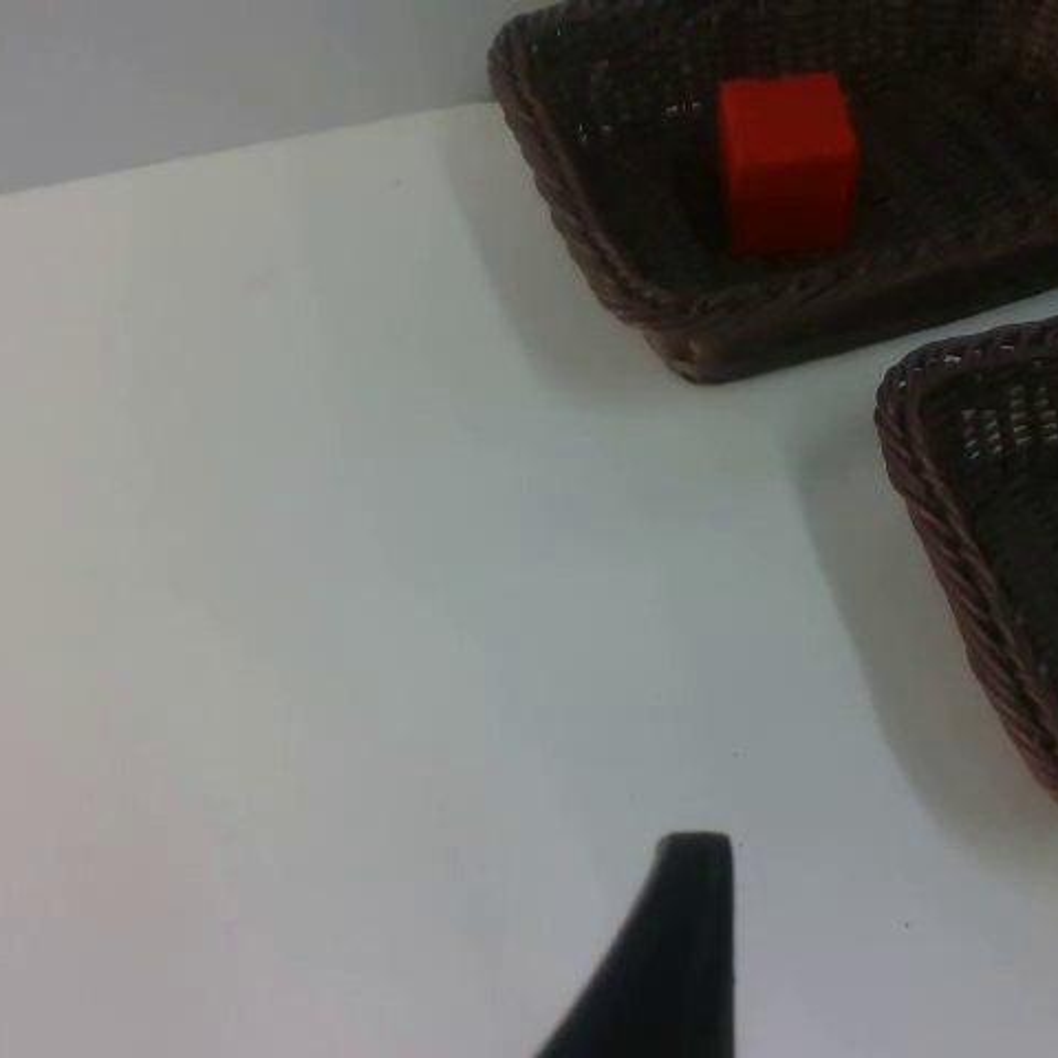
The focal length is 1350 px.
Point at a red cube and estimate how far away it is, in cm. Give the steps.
Pixel: (787, 131)
Opposite edges: (784, 78), (796, 250)
Span in pixels = √((796 - 784)² + (250 - 78)²) = 172 px
Real span ≈ 6.8 cm
Depth = focal length · real span / span in pixels = 1350 · 6.8 / 172 = 53.4 cm
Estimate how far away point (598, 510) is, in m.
0.518
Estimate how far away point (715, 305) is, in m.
0.483
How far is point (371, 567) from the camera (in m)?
0.500
